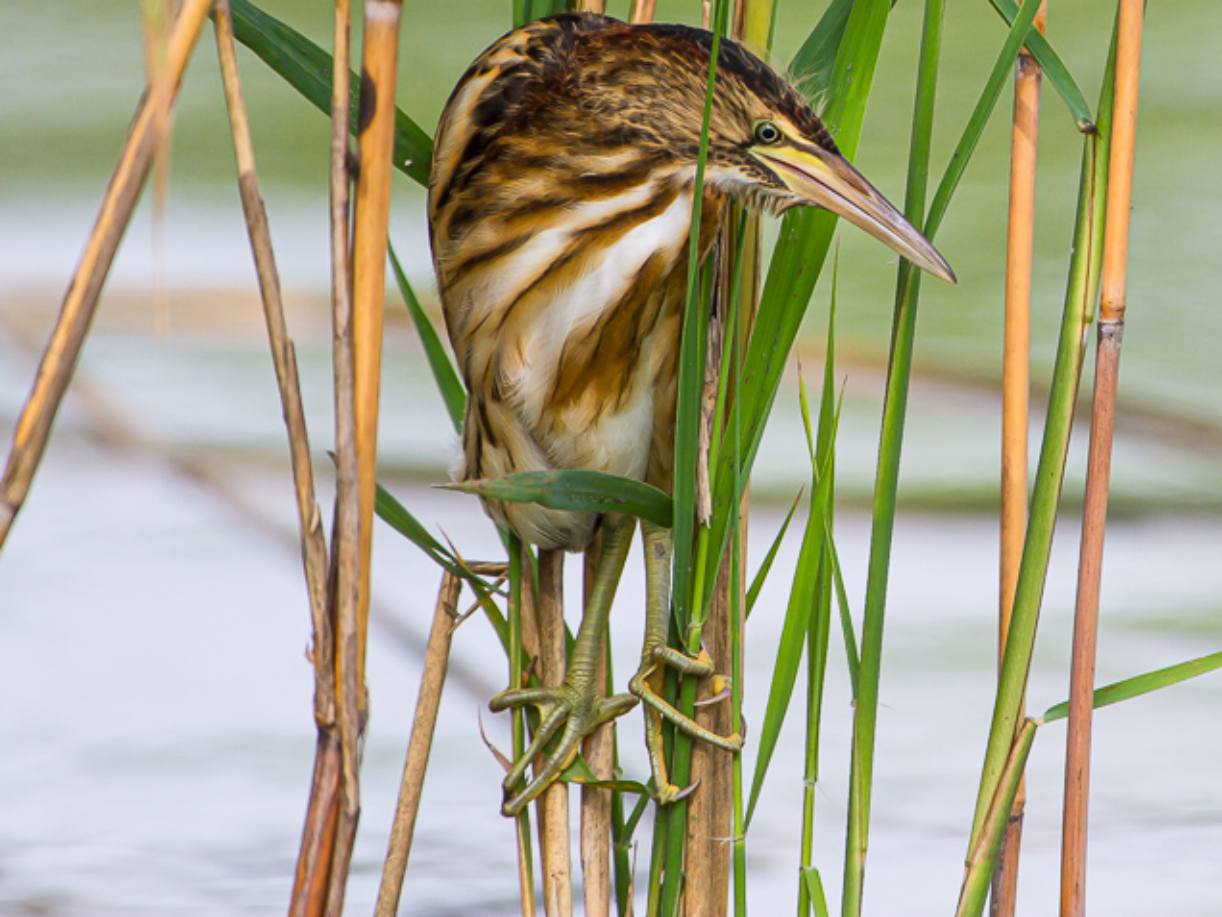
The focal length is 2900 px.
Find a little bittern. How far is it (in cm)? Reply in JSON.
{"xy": [606, 297], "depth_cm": 93.7}
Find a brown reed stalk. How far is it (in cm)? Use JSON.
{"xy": [268, 291], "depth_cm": 83.0}
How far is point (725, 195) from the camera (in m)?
0.914
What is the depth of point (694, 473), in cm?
87.4
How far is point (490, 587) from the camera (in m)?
0.965
